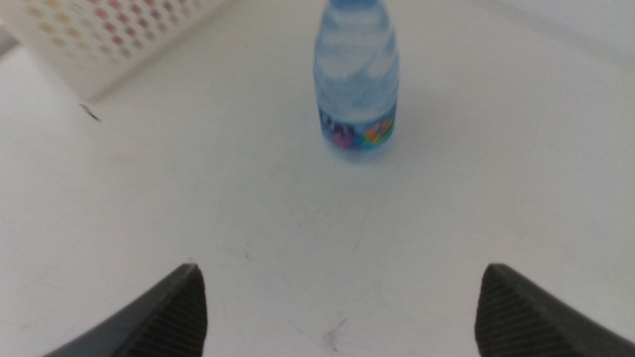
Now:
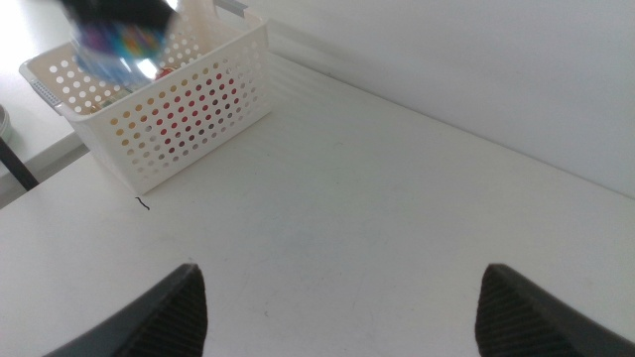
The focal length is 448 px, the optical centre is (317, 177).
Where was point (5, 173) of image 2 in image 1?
out of view
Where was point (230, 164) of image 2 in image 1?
[199, 58]
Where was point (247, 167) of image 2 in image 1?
[220, 61]
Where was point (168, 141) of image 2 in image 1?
[110, 27]
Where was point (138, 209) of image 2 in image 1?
[84, 120]
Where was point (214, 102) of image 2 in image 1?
out of view
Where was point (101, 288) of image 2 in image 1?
[42, 219]
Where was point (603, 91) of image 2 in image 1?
out of view
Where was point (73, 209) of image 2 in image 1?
[5, 120]
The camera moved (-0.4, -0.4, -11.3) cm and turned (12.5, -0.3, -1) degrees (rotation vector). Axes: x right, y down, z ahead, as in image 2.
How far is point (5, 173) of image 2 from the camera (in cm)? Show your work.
Match in image 1: out of view, so can't triangulate
Estimated depth: about 60.7 cm
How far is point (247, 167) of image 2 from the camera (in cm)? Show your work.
Match in image 1: (220, 61)
Lens distortion: small
With the camera's turn undone = (220, 61) rotated by (-12.5, 0.3, 1) degrees = (227, 160)
Parallax in x = 227 - 247 = -20 px
Pixels from centre = 227 - 317 = -90 px
Depth = (focal length * move right - pixels from centre * move ahead) / parallax = (448 * (-0.4) - (-90) * (-11.3)) / (-20) = (-179.2 - 1017) / (-20) = -1196.2 / (-20) = 59.8 cm
